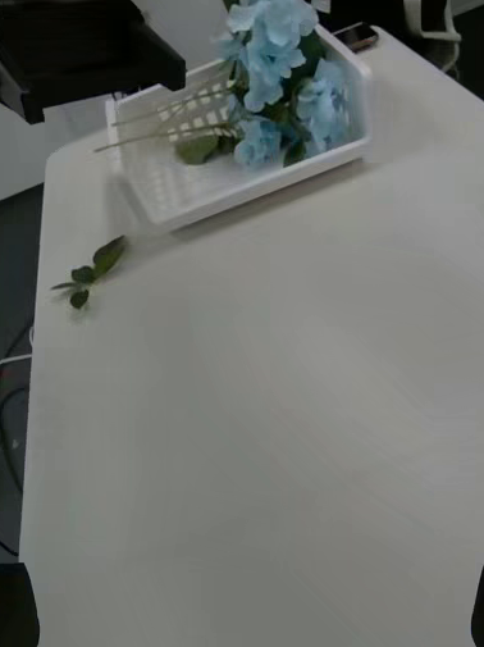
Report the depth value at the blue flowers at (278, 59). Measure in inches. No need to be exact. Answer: 27 in
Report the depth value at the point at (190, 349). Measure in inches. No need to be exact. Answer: 23 in
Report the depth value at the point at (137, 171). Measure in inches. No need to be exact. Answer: 30 in
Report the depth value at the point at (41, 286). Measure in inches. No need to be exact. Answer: 30 in
